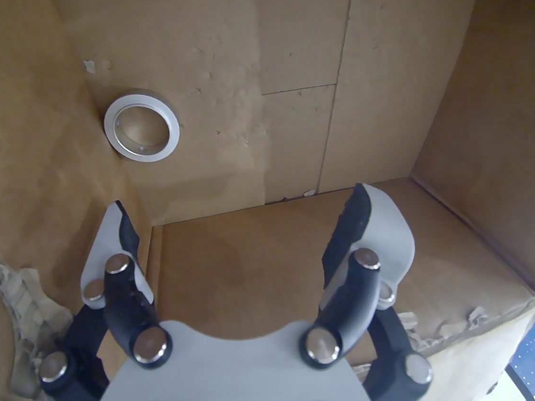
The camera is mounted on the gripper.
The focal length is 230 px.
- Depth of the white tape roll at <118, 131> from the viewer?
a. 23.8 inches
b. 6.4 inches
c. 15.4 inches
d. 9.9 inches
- b. 6.4 inches
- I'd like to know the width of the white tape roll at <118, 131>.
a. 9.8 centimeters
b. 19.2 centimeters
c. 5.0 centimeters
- c. 5.0 centimeters
